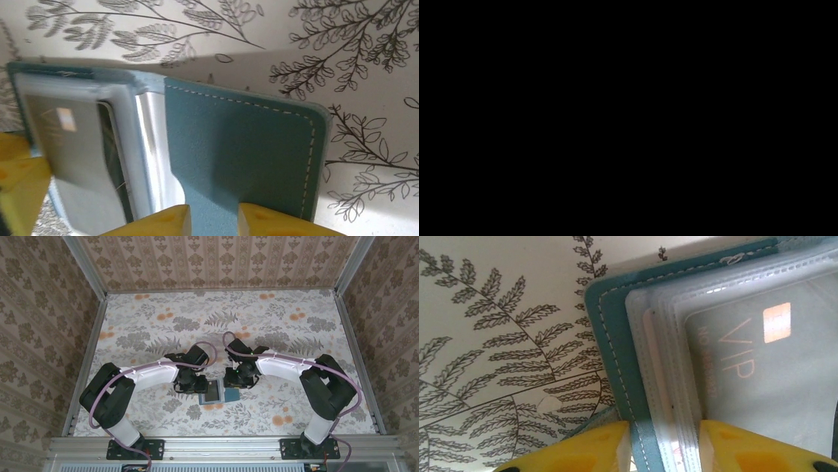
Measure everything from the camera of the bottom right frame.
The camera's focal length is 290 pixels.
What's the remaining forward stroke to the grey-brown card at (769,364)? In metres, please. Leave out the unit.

0.005

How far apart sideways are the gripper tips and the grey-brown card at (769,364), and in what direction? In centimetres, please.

right: 3.2

